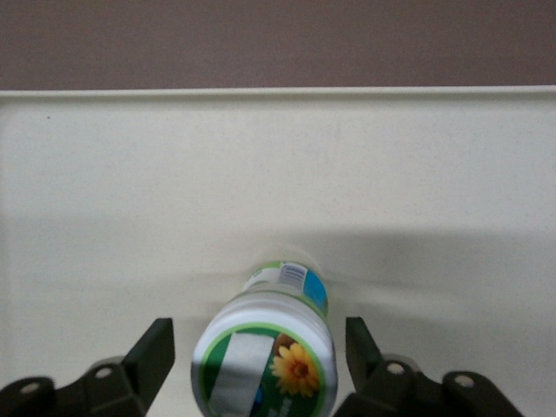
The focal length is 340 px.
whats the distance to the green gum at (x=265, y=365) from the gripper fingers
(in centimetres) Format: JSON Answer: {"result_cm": 3.7}
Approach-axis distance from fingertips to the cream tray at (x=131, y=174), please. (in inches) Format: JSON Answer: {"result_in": 2.4}
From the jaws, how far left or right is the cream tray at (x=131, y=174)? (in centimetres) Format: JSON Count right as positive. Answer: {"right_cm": -8.3}
